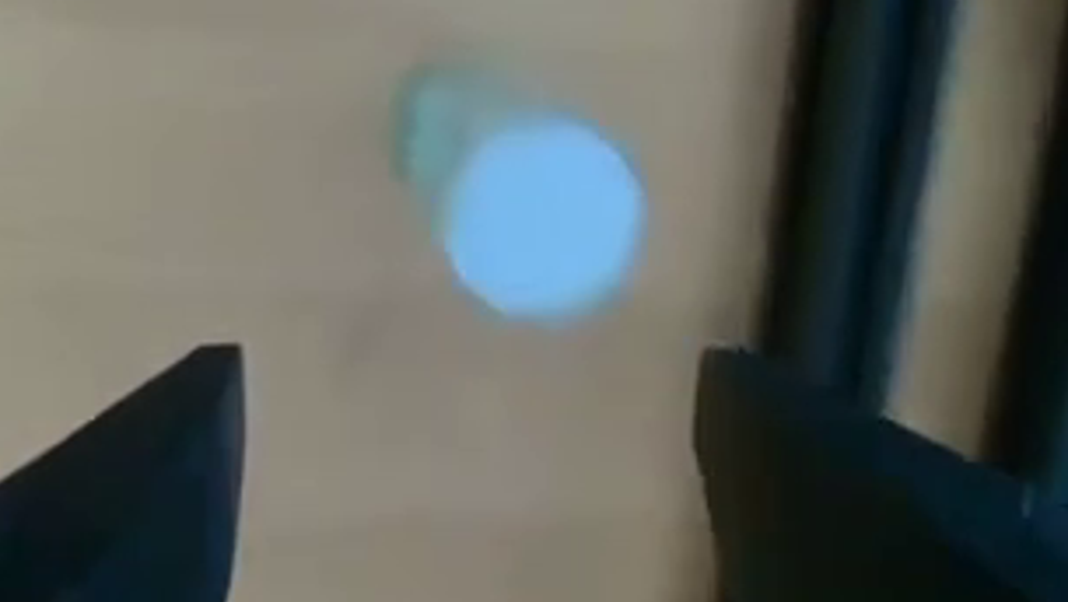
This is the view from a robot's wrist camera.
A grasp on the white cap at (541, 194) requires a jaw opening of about 27 mm.
